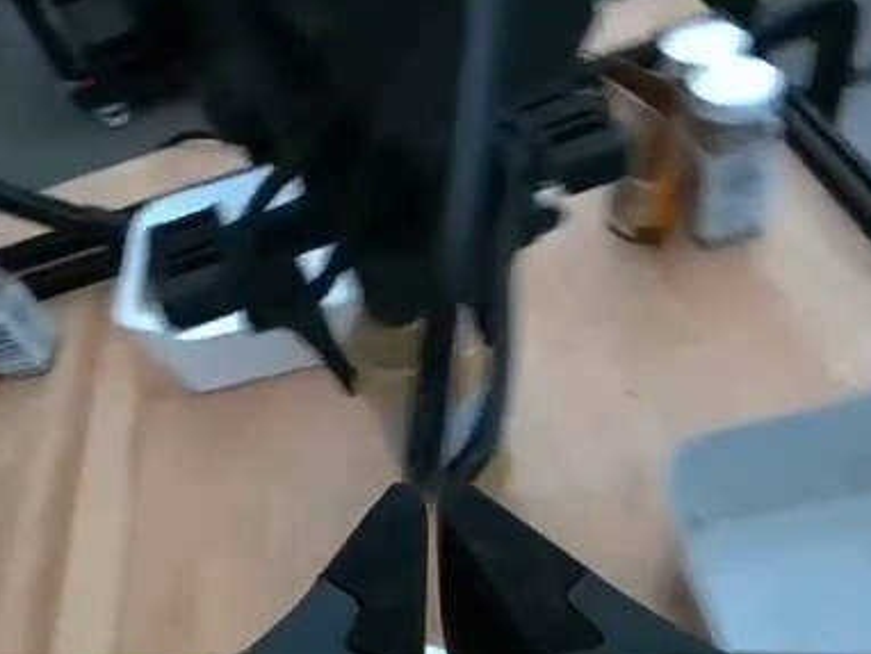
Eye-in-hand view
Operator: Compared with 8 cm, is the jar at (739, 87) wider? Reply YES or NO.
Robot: NO.
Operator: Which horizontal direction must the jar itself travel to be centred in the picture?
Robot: left
